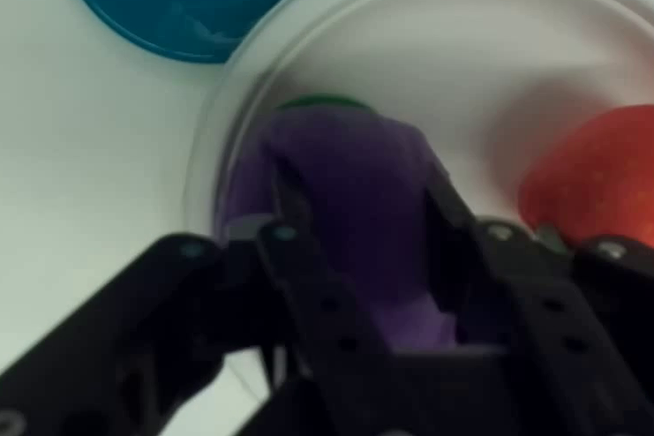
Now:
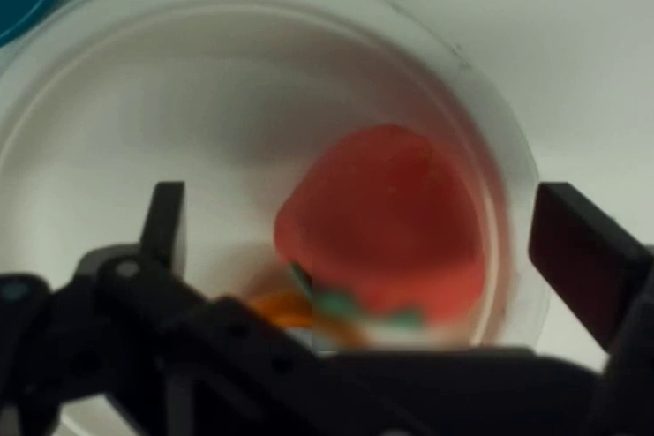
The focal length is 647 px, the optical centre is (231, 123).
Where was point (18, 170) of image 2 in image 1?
hidden
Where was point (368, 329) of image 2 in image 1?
out of view
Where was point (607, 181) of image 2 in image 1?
out of view
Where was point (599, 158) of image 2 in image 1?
out of view
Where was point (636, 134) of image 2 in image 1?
out of view
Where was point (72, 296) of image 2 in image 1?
on the gripper
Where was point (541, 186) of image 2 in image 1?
on the gripper
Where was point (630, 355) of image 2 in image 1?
on the gripper
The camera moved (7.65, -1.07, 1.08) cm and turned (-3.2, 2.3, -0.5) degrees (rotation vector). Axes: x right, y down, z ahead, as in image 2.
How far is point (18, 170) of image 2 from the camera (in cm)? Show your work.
Same point in image 1: hidden, so can't triangulate
Depth: about 20.4 cm
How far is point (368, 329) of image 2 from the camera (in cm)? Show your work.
Same point in image 1: out of view, so can't triangulate
Depth: about 16.4 cm
